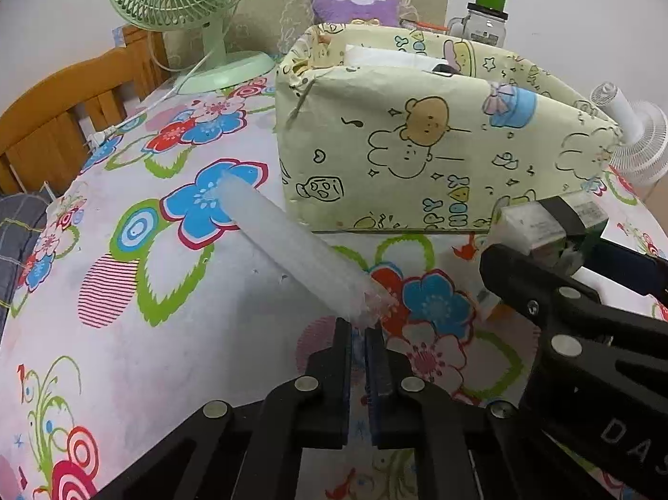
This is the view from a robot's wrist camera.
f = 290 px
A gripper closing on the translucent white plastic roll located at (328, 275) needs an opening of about 2.4cm.
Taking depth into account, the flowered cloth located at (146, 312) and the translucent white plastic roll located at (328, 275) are 11.0cm apart.
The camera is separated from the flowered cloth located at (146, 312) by 13.6cm.
